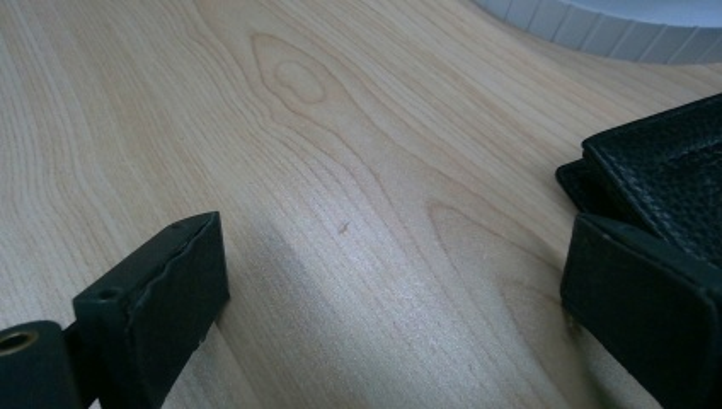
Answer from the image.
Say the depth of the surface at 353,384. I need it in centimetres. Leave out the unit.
8.7
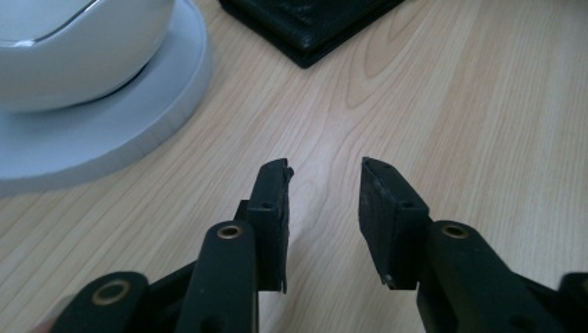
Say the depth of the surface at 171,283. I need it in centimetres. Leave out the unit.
6.6
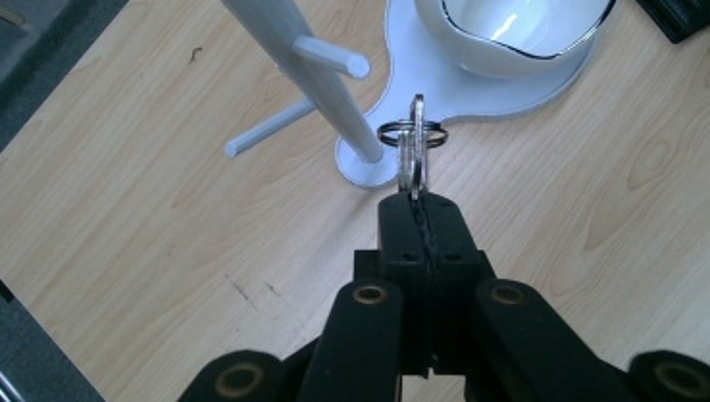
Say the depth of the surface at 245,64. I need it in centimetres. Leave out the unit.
37.9
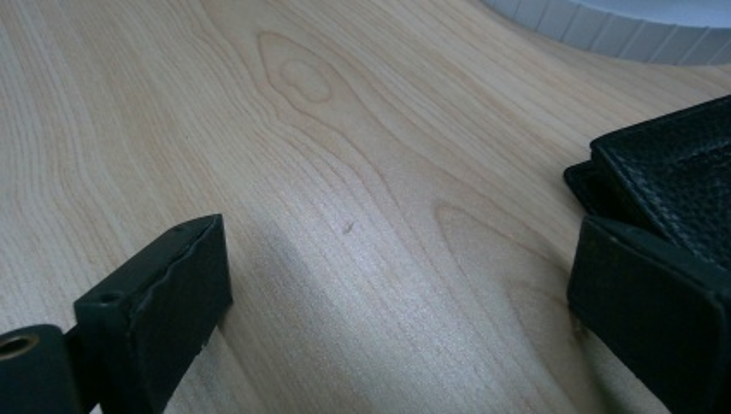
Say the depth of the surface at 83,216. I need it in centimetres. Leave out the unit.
10.9
